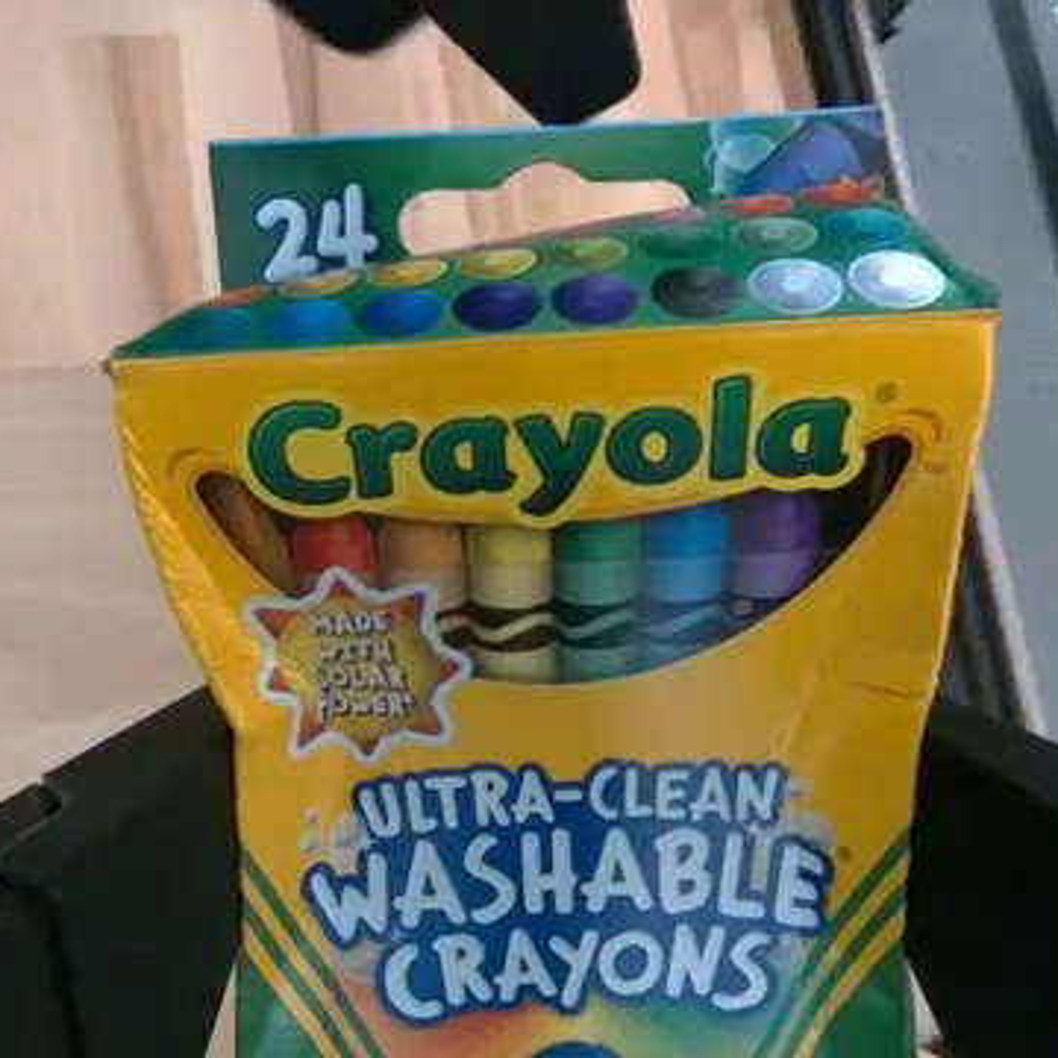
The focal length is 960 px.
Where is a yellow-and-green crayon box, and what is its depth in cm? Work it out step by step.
Pixel: (574, 739)
Endpoints: (166, 586), (953, 586)
Size in pixels = 953 - 166 = 787 px
Physical size ≈ 6.8 cm
Depth = focal length × physical size / size in pixels = 960 × 6.8 / 787 = 8.3 cm
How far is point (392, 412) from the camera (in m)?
0.078
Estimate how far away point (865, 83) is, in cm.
46.4
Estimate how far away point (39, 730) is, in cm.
20.7
